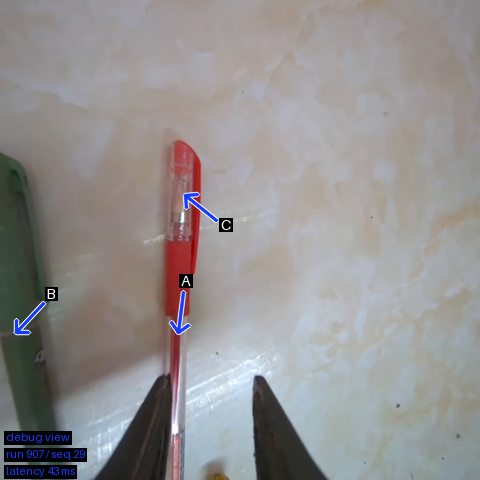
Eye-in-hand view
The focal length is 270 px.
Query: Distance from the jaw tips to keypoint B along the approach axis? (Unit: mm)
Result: 7 mm.
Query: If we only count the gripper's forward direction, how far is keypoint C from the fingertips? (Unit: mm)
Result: 45 mm.
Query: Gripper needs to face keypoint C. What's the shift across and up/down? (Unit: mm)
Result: Left by 9 mm, up by 51 mm.
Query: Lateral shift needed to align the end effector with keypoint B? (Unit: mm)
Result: Left by 65 mm.
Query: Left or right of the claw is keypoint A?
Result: Left.
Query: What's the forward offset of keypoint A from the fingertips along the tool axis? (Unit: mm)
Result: 27 mm.
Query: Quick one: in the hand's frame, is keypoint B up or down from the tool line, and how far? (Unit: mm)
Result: Up by 19 mm.
